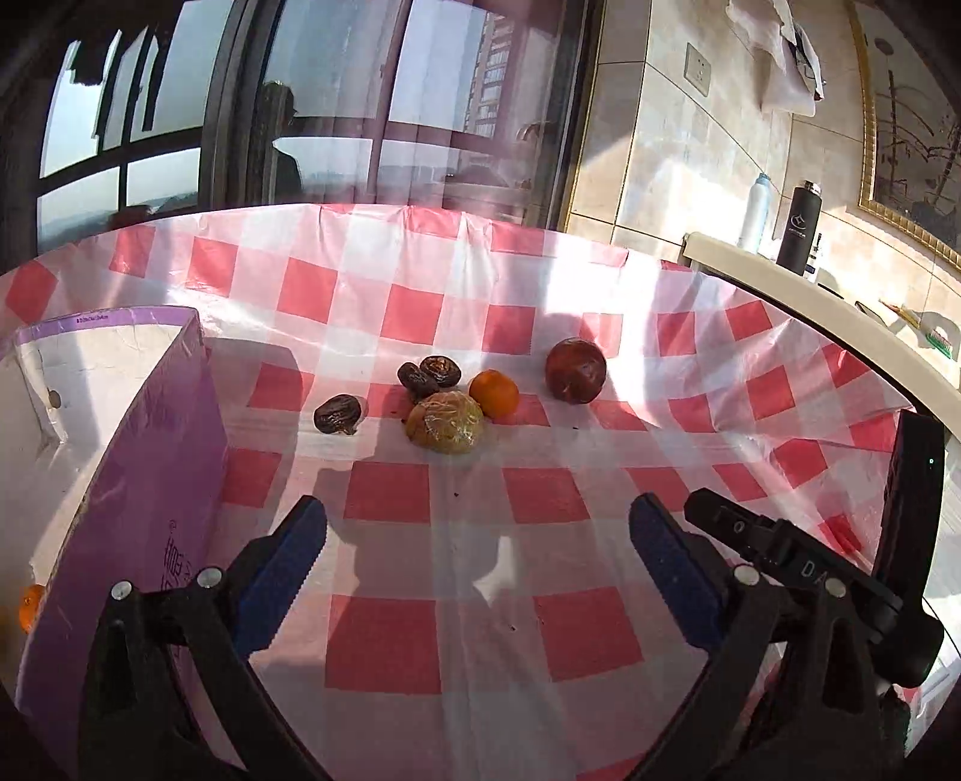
<question>If the aim is to nudge the plastic-wrapped yellow fruit at x=445, y=421 so it ends up further from the white bottle at x=758, y=202, should the gripper contact the plastic-wrapped yellow fruit at x=445, y=421 on its left or right side from the camera's perspective?
(a) left
(b) right</question>
<answer>(b)</answer>
<question>Suppose the plastic-wrapped yellow fruit at x=445, y=421 and the white bottle at x=758, y=202 were aligned directly in front of the lens, one behind the other. Which would hide the other, the plastic-wrapped yellow fruit at x=445, y=421 or the white bottle at x=758, y=202?
(a) the plastic-wrapped yellow fruit
(b) the white bottle</question>
<answer>(a)</answer>
<question>Looking from the camera, where would a wedge on the white bottle at x=758, y=202 stop it from drifting sideways into the plastic-wrapped yellow fruit at x=445, y=421, left or right?
(a) right
(b) left</question>
<answer>(b)</answer>
<question>Adding atmospheric haze in post, where far objects fade toward gray, which of the plastic-wrapped yellow fruit at x=445, y=421 or the white bottle at x=758, y=202 would keep more of its original color?
(a) the plastic-wrapped yellow fruit
(b) the white bottle</question>
<answer>(a)</answer>
